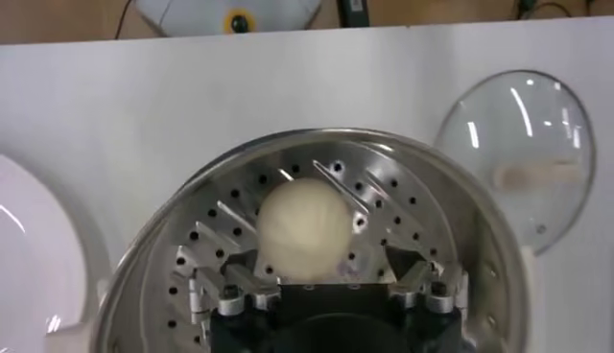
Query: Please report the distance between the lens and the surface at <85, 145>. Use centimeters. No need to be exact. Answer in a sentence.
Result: That's 35 centimeters.
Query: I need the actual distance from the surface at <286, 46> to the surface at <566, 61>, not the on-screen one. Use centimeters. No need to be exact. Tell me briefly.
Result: Straight line: 43 centimeters.
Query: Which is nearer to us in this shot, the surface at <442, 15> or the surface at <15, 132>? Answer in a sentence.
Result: The closer one is the surface at <15, 132>.
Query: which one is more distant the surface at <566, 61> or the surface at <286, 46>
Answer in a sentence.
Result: I think the surface at <566, 61>.
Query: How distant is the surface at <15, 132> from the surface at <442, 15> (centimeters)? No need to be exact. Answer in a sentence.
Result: I get 121 centimeters.
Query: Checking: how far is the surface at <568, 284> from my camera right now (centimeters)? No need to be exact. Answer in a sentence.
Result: The depth is 50 centimeters.
